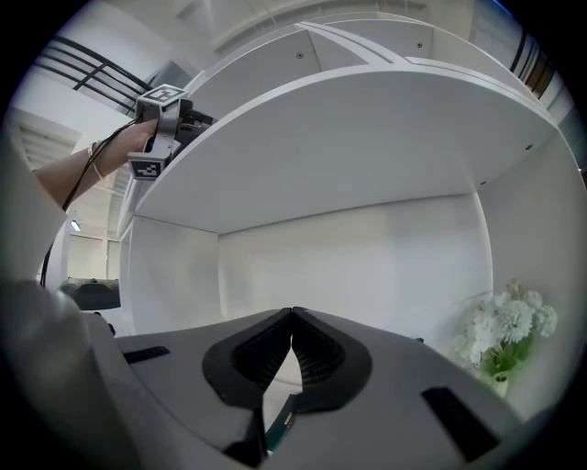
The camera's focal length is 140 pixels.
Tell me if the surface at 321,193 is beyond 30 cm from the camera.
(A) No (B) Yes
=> A
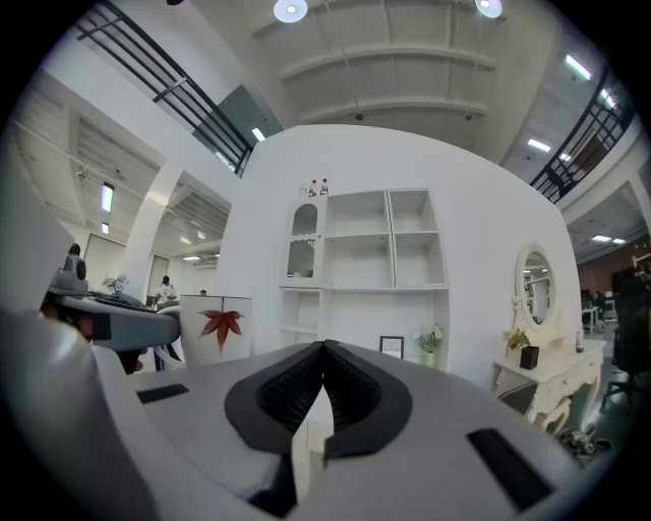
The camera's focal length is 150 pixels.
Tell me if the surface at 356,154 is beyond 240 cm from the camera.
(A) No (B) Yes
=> A
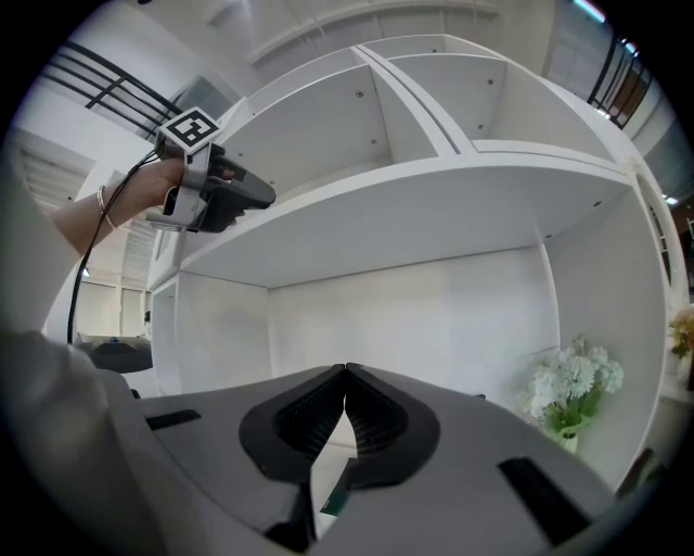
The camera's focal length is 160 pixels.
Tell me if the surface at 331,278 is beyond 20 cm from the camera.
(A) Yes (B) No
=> A
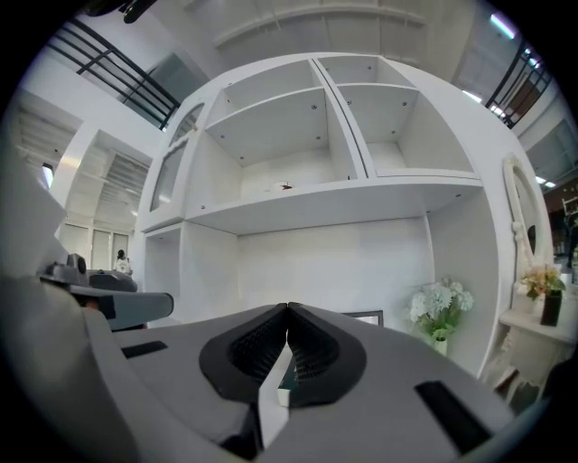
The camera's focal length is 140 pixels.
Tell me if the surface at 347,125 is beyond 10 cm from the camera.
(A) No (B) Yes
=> B
